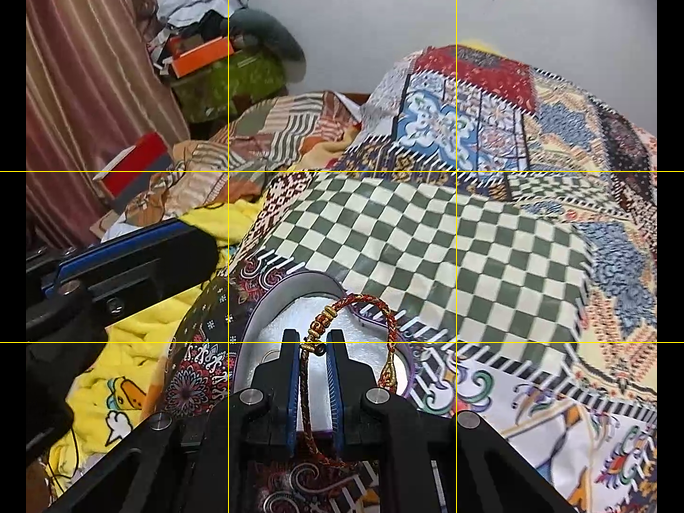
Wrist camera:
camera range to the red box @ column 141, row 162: 31.7 inches.
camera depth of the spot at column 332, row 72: 51.5 inches.
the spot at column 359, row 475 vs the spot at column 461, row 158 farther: The spot at column 461, row 158.
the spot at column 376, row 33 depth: 41.2 inches.
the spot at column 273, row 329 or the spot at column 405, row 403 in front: The spot at column 405, row 403.
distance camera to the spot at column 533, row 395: 5.1 inches.
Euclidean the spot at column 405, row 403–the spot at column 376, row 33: 56.6 inches.
